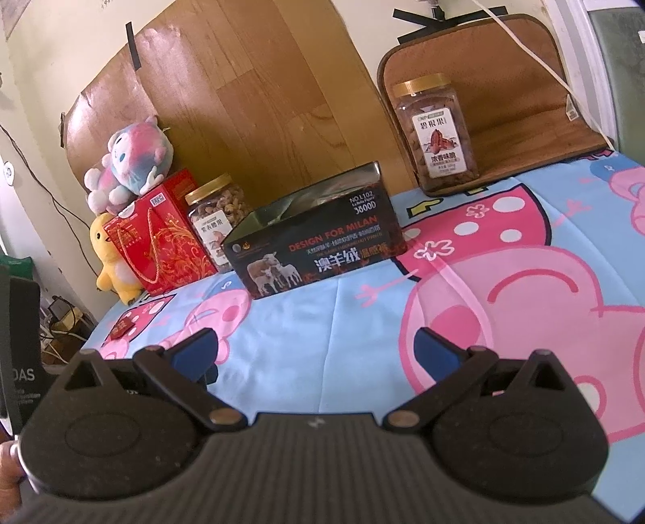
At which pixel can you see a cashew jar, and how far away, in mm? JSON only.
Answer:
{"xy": [220, 220], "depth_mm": 471}

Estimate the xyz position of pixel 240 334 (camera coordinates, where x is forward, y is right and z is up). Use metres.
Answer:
(0.324, -0.083, -0.085)

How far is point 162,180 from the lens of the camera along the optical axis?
0.466 metres

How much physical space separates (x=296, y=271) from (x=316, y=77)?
34.8 cm

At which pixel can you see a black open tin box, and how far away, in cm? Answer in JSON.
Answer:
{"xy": [319, 246], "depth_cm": 32.7}

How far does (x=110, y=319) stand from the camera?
0.602m

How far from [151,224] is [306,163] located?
0.314 m

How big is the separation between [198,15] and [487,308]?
0.640 m

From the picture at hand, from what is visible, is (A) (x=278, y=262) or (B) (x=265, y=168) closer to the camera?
(A) (x=278, y=262)

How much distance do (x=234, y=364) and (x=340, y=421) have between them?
0.830 feet

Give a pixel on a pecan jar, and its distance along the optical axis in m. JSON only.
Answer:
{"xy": [437, 133], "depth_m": 0.372}

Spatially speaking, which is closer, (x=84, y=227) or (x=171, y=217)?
(x=171, y=217)

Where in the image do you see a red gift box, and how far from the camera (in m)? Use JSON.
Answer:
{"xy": [161, 238], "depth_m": 0.514}

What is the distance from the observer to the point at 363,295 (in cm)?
28.7

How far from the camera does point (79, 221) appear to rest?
28.14 inches

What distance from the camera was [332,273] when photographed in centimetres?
34.1

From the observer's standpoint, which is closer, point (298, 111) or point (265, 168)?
point (298, 111)

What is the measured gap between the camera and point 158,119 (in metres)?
0.532

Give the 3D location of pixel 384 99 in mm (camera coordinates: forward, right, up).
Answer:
(454, 121, 272)

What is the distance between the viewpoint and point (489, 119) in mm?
418

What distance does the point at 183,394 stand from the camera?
63 millimetres
